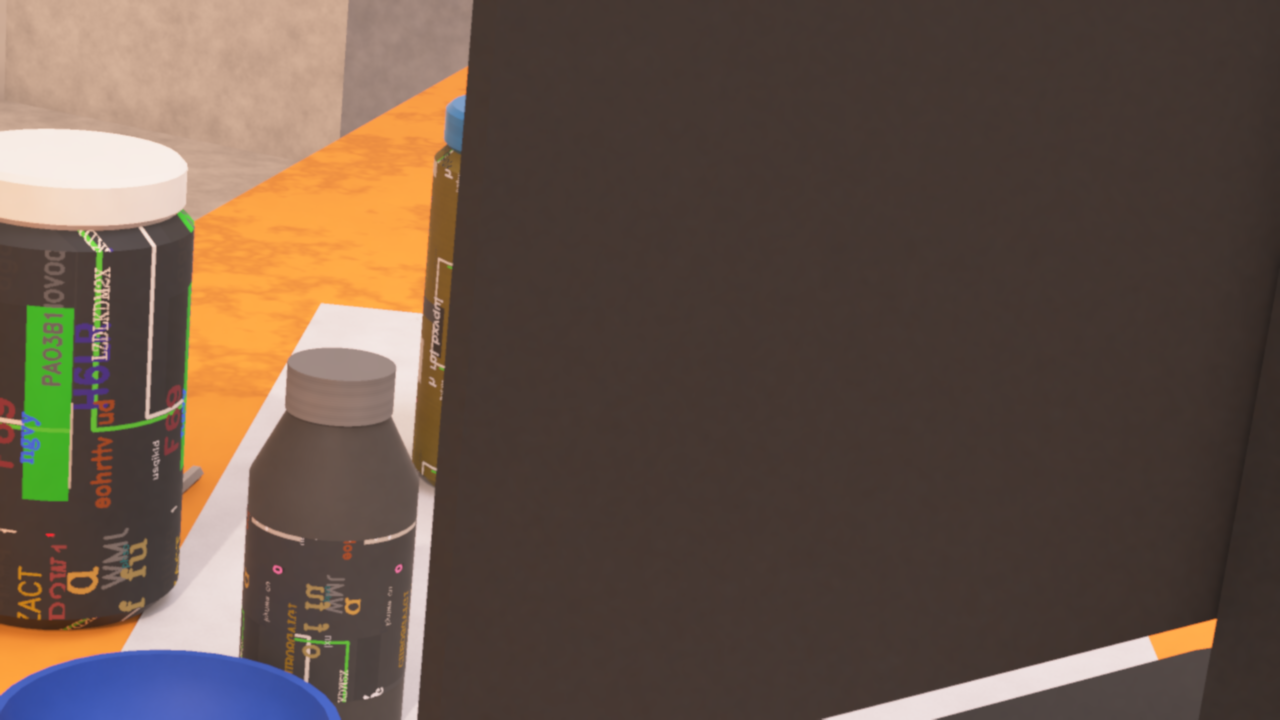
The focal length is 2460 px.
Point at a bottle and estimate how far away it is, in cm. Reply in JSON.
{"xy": [333, 535], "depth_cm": 66.8}
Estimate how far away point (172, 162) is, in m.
0.74
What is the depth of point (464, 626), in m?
0.49
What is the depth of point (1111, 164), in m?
0.57
